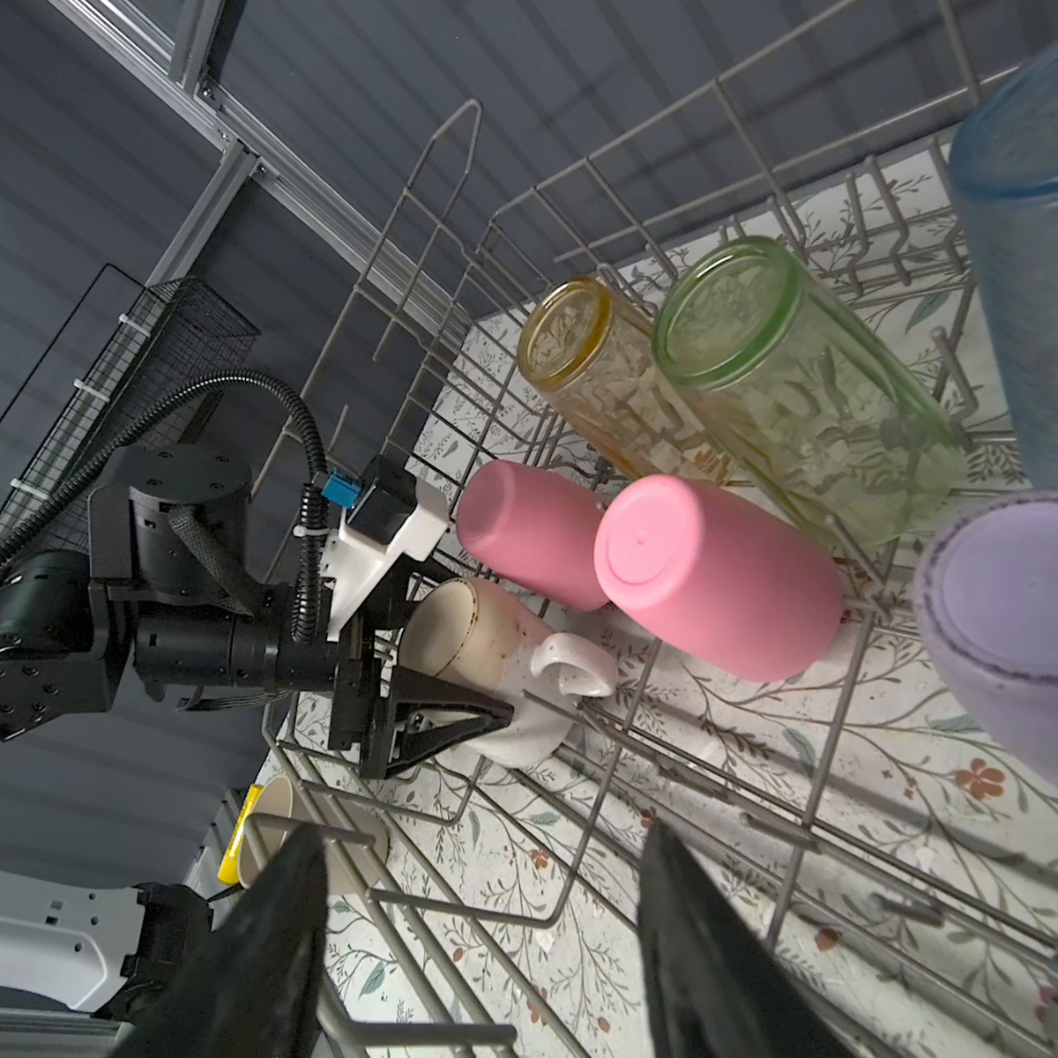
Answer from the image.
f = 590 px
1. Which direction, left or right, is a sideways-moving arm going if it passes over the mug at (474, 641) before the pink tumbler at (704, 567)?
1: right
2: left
1
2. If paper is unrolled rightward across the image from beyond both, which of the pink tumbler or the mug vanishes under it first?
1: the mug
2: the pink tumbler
1
